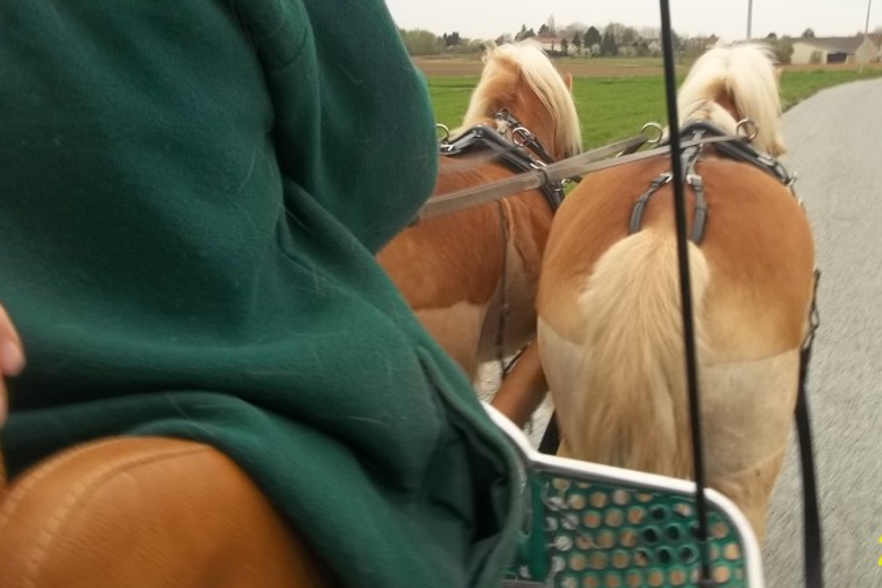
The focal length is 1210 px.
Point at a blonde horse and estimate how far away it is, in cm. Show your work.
Pixel: (643, 297)
Edges: (655, 471), (726, 49)
Size in the image = √((726 − 655)² + (471 − 49)²) = 428 px
True size ≈ 105.0 cm
Distance from the camera = focal length × true size / size in the image = 1210 × 105.0 / 428 = 296.8 cm
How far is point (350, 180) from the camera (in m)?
1.977
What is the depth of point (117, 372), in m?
1.676
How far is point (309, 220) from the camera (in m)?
1.887
